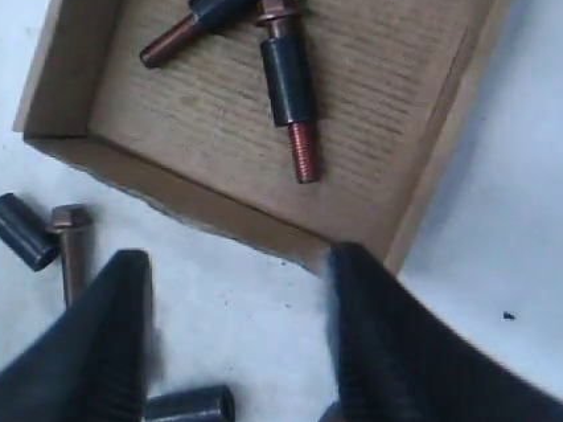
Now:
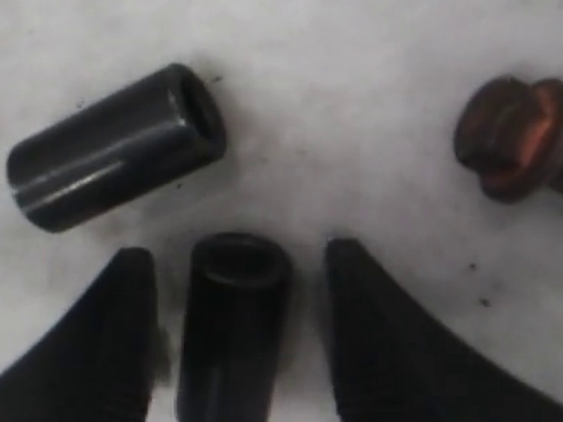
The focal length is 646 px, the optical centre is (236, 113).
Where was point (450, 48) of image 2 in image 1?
[312, 389]
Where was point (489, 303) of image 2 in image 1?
out of view
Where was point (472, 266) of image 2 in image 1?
out of view
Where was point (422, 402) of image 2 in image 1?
on the gripper
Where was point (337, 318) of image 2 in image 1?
on the gripper
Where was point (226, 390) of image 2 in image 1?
out of view
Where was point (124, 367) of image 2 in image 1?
on the gripper
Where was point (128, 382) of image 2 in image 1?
on the gripper
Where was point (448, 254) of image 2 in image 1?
out of view
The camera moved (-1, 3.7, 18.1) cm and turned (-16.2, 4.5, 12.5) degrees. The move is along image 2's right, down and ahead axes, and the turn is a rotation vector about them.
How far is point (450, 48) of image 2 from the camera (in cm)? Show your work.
Match in image 1: (312, 389)
Lens distortion: small
Without the rotation = (312, 389) rotated by (16.2, -4.5, -12.5) degrees = (292, 176)
Parallax in x = 292 - 450 = -158 px
Pixels from centre = 292 - 236 = 56 px
Depth = (focal length · move right - pixels from centre · move ahead) / parallax = (646 · (-1) - 56 · 18.1) / (-158) = (-646 - 1013.6) / (-158) = -1659.6 / (-158) = 10.5 cm
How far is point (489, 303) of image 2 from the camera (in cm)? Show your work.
Match in image 1: out of view, so can't triangulate
Depth ≈ 11.3 cm
